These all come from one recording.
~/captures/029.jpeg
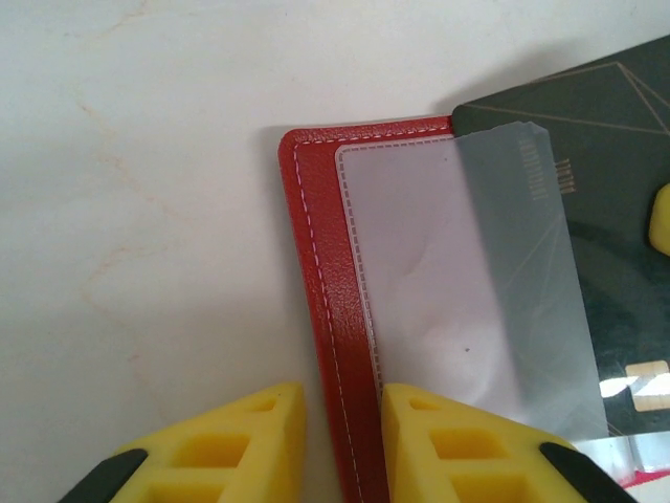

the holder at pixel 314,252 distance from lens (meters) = 0.090
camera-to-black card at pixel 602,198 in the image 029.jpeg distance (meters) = 0.092
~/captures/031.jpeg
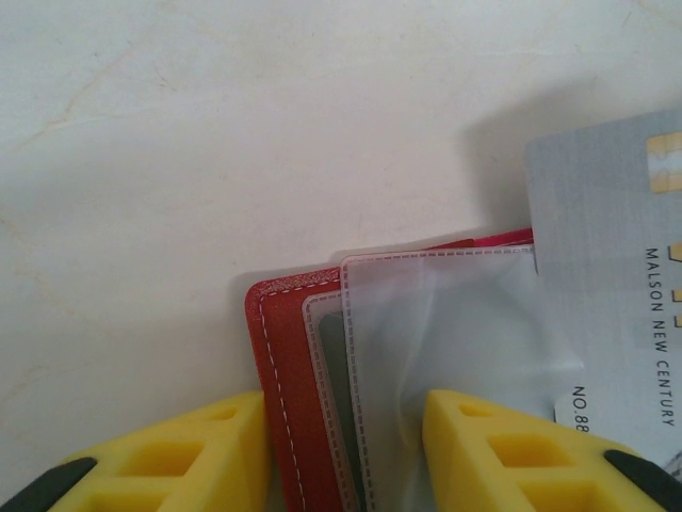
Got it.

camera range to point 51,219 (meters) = 0.090
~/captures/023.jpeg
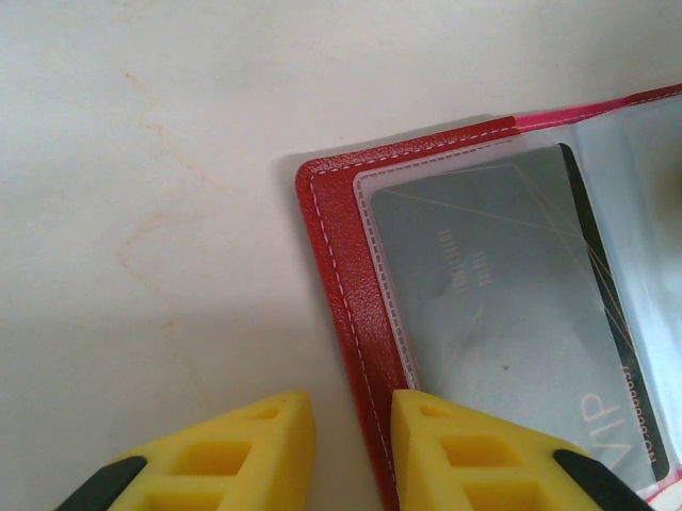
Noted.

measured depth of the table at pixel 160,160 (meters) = 0.090
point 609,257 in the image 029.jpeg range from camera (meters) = 0.093
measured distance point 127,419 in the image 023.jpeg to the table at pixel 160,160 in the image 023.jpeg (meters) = 0.054
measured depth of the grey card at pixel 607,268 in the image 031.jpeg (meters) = 0.088
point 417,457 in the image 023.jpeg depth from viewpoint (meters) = 0.064
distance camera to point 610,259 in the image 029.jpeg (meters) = 0.093
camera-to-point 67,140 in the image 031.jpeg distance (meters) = 0.092
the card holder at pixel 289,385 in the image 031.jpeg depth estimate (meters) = 0.088
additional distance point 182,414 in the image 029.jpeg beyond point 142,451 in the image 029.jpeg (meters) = 0.025
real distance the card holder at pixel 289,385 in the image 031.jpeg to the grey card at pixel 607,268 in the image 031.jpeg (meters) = 0.072
